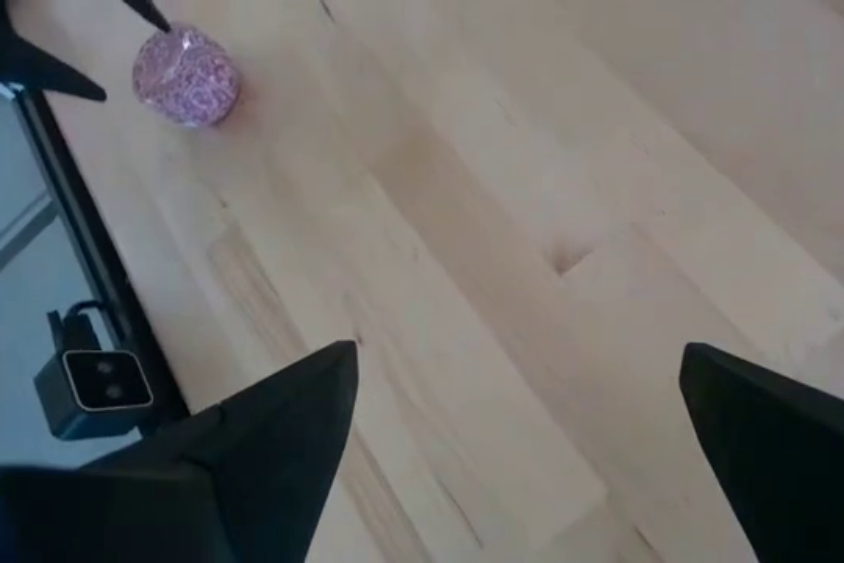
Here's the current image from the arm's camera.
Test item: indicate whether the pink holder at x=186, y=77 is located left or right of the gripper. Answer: left
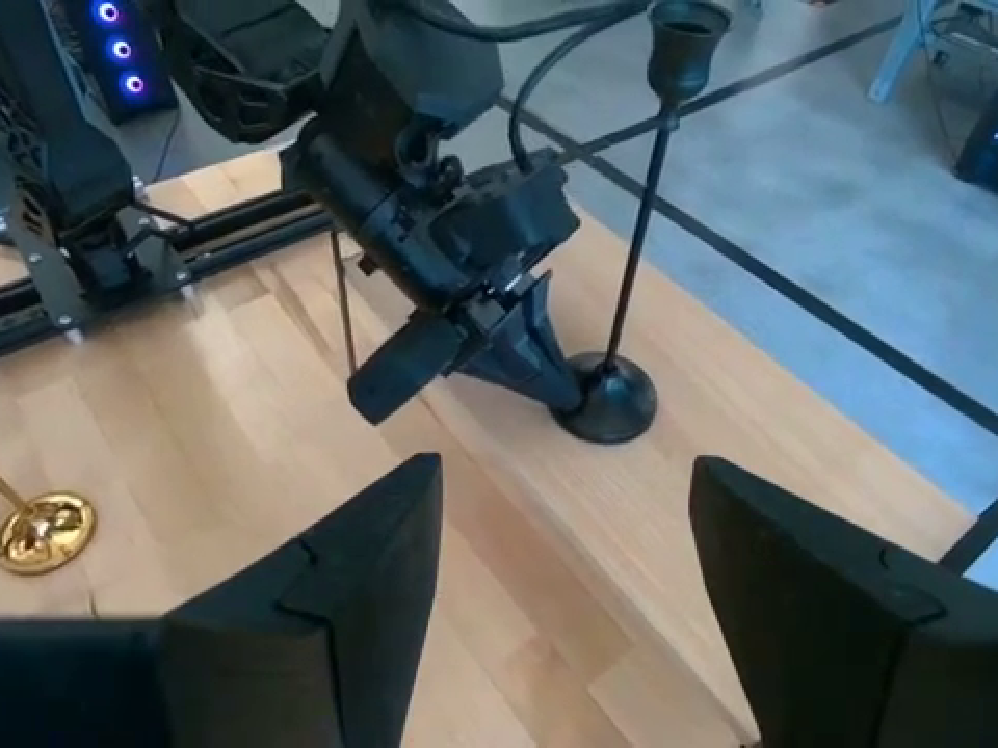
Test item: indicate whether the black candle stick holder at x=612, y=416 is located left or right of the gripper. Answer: right
